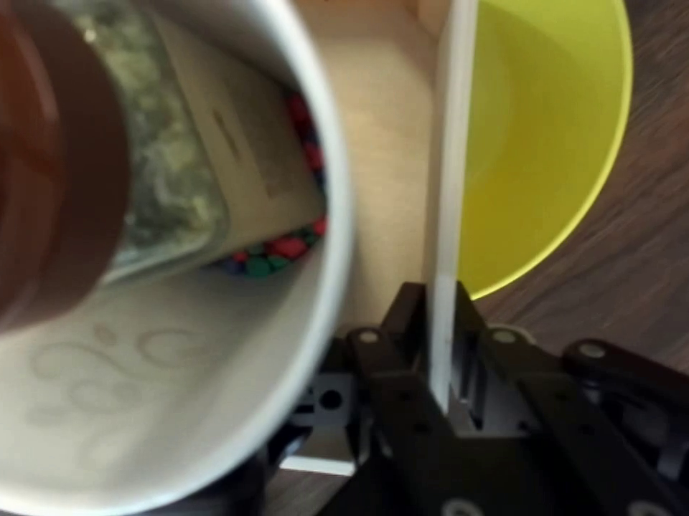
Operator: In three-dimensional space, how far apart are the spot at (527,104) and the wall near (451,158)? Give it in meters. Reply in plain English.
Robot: Roughly 0.134 meters in a straight line.
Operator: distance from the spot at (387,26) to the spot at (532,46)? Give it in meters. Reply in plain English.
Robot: Roughly 0.074 meters.
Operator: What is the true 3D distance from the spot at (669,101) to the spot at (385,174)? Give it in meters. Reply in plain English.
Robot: It comes to 0.153 meters.
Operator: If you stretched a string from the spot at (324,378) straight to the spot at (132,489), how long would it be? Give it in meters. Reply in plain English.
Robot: Close to 0.044 meters.
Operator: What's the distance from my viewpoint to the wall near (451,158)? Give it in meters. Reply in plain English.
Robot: The camera is 0.131 meters from the wall near (451,158).
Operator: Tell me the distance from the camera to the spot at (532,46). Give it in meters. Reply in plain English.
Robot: The camera is 0.232 meters from the spot at (532,46).
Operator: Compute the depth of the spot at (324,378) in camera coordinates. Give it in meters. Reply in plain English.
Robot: The camera is 0.112 meters from the spot at (324,378).
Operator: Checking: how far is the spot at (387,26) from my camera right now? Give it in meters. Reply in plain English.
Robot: 0.199 meters, roughly.
